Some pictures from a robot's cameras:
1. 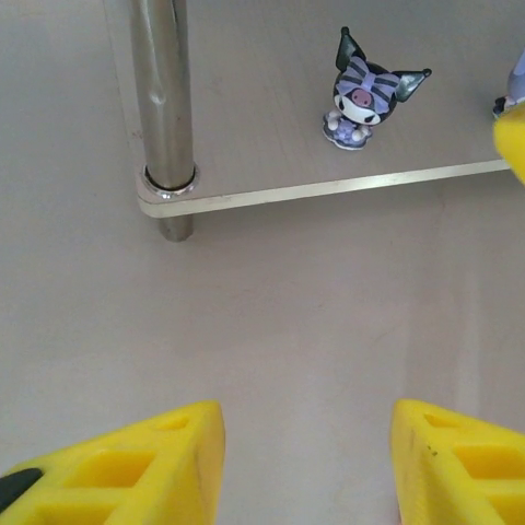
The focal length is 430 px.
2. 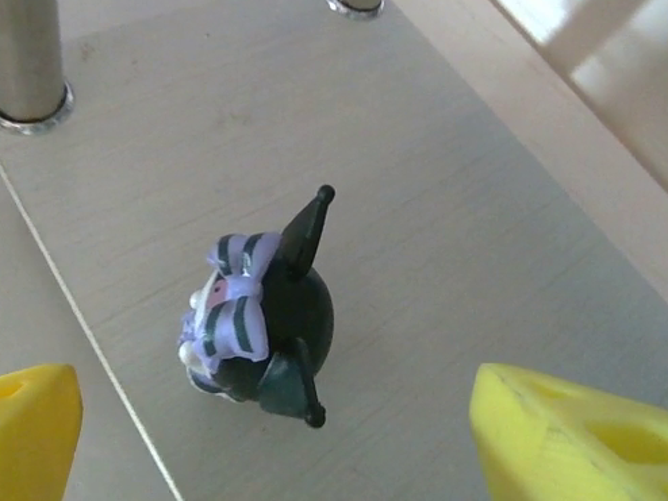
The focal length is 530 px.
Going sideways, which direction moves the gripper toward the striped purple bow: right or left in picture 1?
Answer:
right
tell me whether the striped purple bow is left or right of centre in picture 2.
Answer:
left
